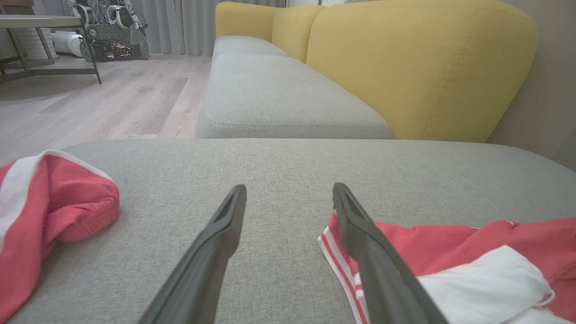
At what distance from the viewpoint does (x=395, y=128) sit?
2.302 feet

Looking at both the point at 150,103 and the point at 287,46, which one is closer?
the point at 150,103

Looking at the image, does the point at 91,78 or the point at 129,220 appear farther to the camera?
the point at 91,78

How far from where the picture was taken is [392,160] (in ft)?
1.18

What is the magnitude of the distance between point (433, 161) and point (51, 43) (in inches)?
142.47

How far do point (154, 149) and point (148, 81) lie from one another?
6.424 ft

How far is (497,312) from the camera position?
0.456 feet

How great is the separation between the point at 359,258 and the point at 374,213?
182 millimetres

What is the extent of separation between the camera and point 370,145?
1.367 ft

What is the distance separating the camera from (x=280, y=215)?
0.759ft

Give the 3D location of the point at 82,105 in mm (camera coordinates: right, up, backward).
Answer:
(-1283, 417, -1312)

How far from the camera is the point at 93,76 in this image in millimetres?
1824

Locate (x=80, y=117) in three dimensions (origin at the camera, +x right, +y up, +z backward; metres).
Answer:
(-1.163, 0.308, -1.183)

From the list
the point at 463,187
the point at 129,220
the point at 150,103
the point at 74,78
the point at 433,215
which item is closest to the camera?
the point at 129,220

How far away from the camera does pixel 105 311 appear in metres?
0.15

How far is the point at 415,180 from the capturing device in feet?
1.02

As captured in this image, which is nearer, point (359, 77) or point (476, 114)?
point (476, 114)

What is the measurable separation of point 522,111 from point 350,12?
0.76 m

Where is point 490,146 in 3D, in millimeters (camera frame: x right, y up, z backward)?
(489, 62, -515)

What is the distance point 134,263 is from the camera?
0.17m

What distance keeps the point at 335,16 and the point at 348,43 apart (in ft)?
0.81

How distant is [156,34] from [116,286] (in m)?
3.74

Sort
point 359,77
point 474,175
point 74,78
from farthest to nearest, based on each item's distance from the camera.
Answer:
point 74,78 > point 359,77 > point 474,175
